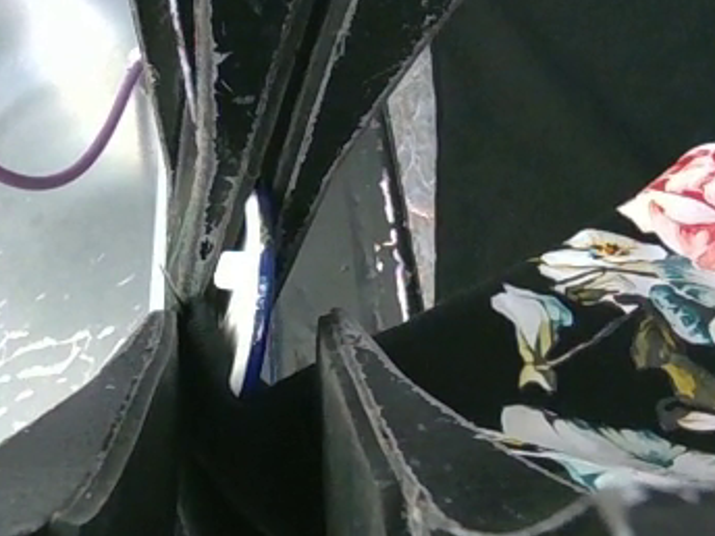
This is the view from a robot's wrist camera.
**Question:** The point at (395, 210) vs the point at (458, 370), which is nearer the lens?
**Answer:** The point at (458, 370)

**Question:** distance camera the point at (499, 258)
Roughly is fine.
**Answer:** ~33 cm

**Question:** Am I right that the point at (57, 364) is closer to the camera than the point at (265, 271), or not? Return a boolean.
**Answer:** False

